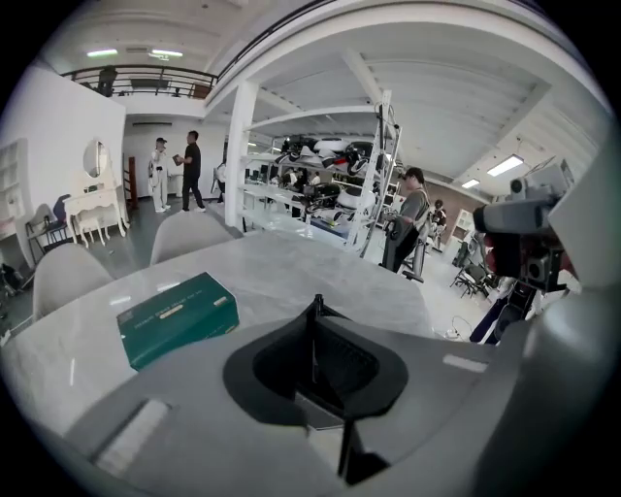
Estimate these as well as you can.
From where the picture was taken, pixel (398, 220) is about 1.0 meters away.
Pixel (378, 208) appears at a camera distance of 1.5 meters.
The estimated distance from pixel (237, 236) to pixel (378, 208) is 2.1 meters.
From the lens, pixel (333, 208) is about 1.3 meters away.
The scene depth at pixel (306, 161) is 1.2 meters.
The distance from the camera to pixel (237, 236) is 2.2 meters.
